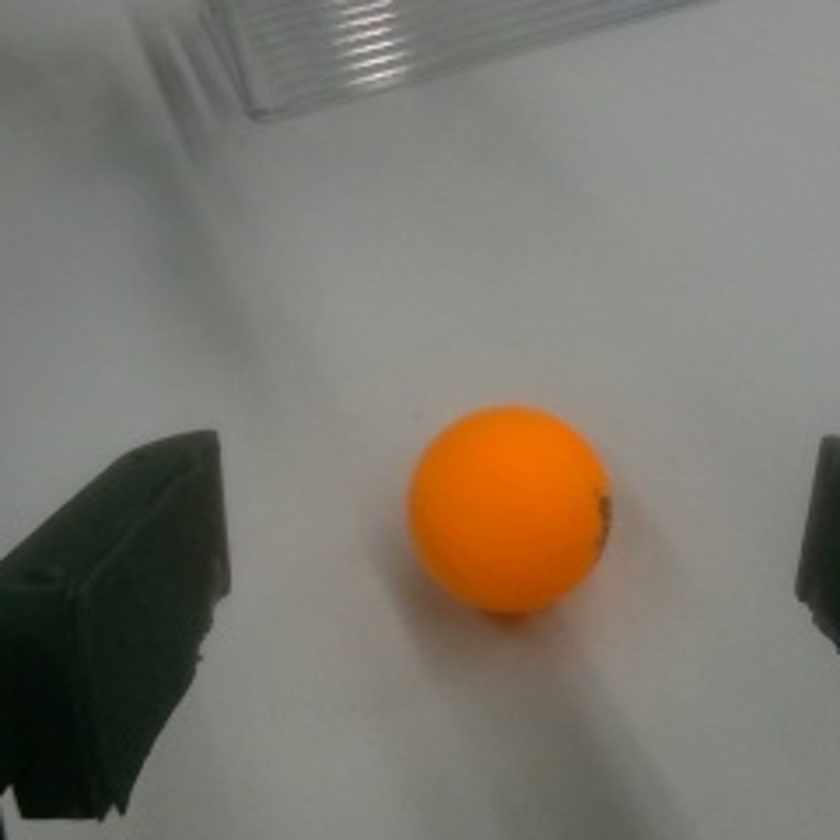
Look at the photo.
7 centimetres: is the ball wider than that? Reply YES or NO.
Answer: NO
